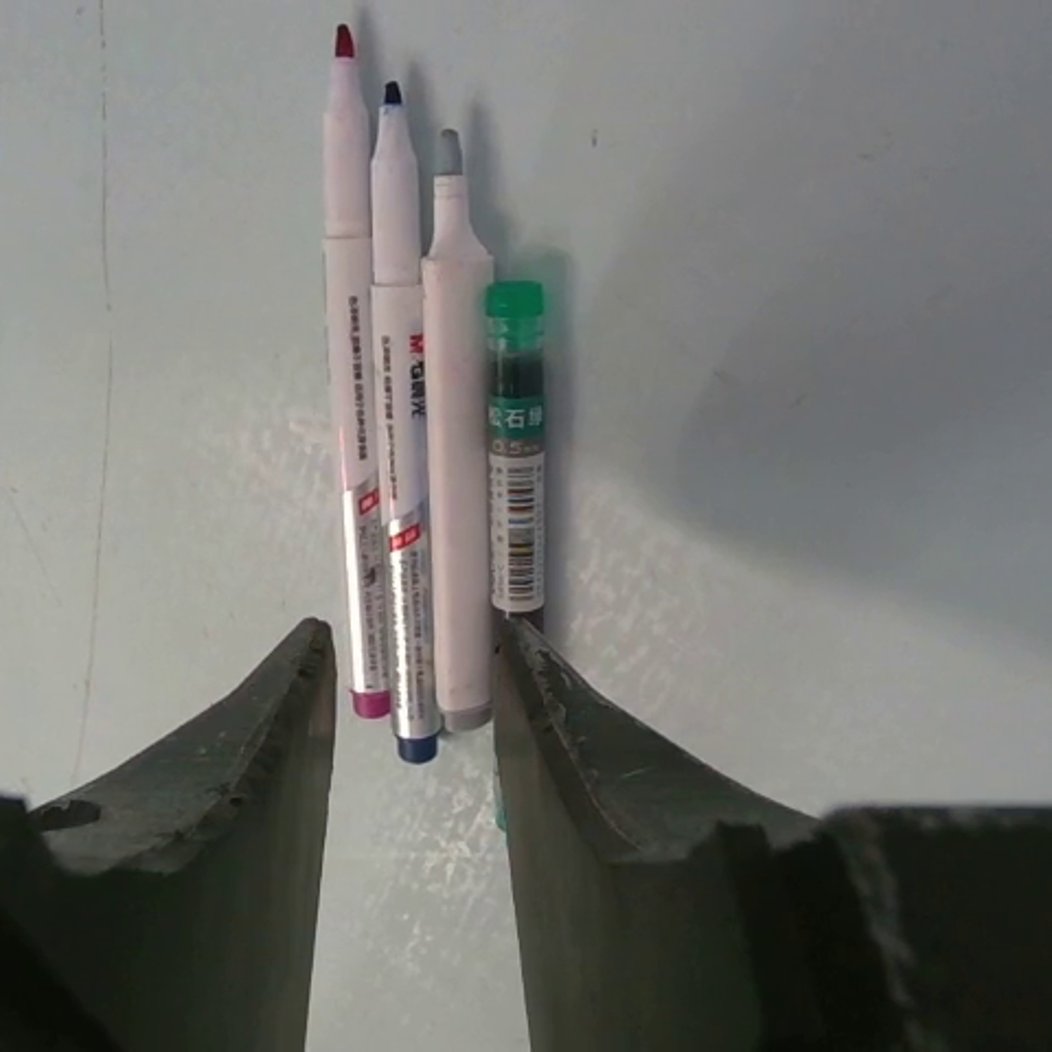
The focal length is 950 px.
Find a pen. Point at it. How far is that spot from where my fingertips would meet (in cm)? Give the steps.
Where the fingertips would meet: at (410, 641), depth ≈ 14.9 cm
Pen: at (397, 165), depth ≈ 15.9 cm
Forward = object depth - fingertip depth = 15.9 - 14.9 = 1.0 cm
Right of the fingertips ≈ -0.2 cm
Down from the fingertips ≈ -7.9 cm
Total distance = sqrt(forward^2 + right^2 + down^2) = sqrt(1.0^2 + (-0.2)^2 + (-7.9)^2) = 8.0 cm
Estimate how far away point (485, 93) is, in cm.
15.3
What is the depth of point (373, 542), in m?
0.19
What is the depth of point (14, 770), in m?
0.32
